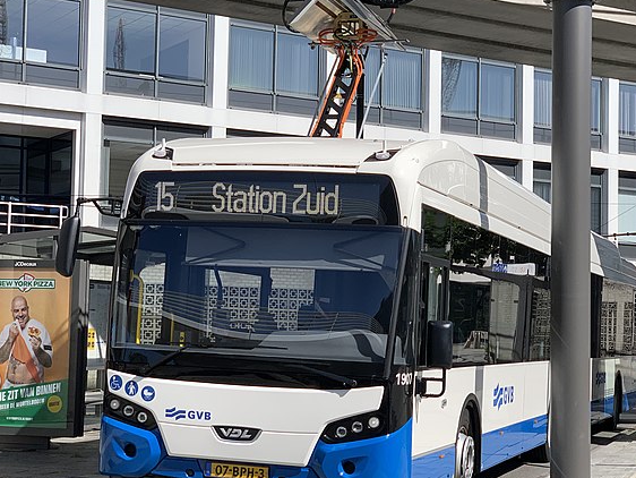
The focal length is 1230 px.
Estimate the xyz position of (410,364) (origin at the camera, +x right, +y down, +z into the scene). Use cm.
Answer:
(72, 98, 960)

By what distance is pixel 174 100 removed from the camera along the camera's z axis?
34653 millimetres

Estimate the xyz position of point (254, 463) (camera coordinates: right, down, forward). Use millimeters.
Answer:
(-493, 1735, 9516)

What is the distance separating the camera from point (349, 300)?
31.0 feet

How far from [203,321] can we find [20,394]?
492 centimetres

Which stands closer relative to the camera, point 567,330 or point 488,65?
point 567,330

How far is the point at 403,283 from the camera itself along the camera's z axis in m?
9.53

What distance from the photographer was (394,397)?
30.7 feet

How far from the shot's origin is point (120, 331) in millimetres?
10061

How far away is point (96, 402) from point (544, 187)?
29.1m

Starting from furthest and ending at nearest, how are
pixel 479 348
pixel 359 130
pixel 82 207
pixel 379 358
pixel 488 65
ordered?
1. pixel 488 65
2. pixel 82 207
3. pixel 359 130
4. pixel 479 348
5. pixel 379 358

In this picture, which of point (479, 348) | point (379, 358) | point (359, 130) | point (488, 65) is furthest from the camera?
point (488, 65)

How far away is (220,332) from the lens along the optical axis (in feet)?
31.8

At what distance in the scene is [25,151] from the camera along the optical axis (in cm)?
3495

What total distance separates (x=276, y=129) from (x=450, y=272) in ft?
84.2

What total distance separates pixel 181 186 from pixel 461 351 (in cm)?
296

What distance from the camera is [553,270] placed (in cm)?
1106

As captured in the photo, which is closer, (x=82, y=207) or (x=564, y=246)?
(x=564, y=246)

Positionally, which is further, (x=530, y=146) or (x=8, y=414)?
(x=530, y=146)

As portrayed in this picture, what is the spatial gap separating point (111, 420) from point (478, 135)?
3208 centimetres

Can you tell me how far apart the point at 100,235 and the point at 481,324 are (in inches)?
177

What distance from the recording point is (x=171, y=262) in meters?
9.95

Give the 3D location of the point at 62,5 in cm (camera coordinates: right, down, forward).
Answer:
(-681, -624, 3314)
